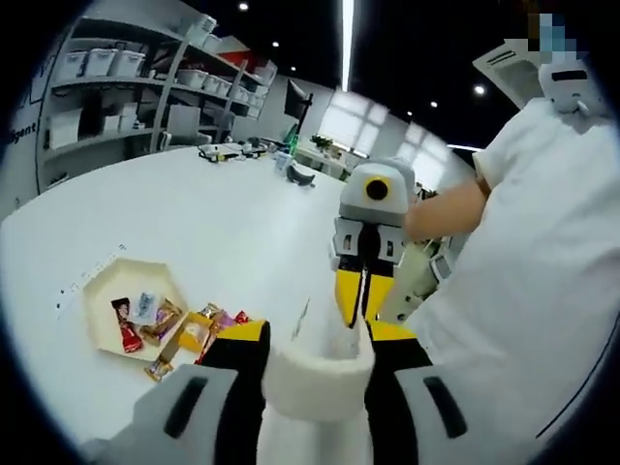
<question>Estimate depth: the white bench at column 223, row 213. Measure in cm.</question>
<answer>60.8 cm</answer>
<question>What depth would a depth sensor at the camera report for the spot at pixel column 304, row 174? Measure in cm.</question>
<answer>120.7 cm</answer>
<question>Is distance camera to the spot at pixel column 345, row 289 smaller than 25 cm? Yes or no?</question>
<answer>yes</answer>
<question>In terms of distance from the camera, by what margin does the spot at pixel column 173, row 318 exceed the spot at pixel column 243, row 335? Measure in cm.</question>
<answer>16.3 cm</answer>
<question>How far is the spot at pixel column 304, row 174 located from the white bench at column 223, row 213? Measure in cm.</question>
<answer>70.4 cm</answer>
